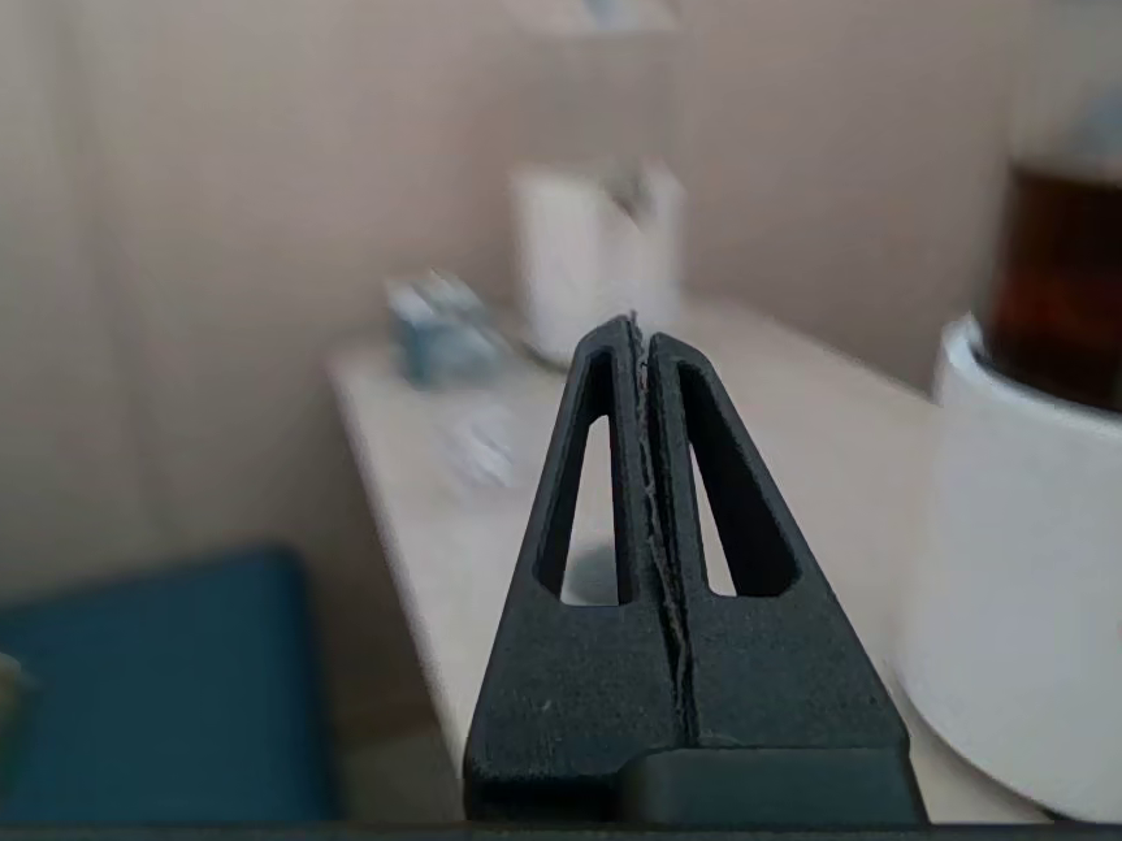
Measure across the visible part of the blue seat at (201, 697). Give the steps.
Real span ~ 34.1 cm
Edges: (18, 721), (317, 682)
Apparent span = sqrt((317 - 18)**2 + (721 - 682)**2) = 302 px
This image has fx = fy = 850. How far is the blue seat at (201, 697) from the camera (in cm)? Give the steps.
Distance from the camera = focal length * real span / apparent span = 850 * 34.1 / 302 = 96.0 cm
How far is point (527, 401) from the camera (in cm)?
105.7
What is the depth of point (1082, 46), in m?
0.383
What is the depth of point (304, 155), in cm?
116.1
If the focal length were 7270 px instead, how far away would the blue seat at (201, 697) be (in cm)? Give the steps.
Distance from the camera = focal length * real span / apparent span = 7270 * 34.1 / 302 = 820.9 cm
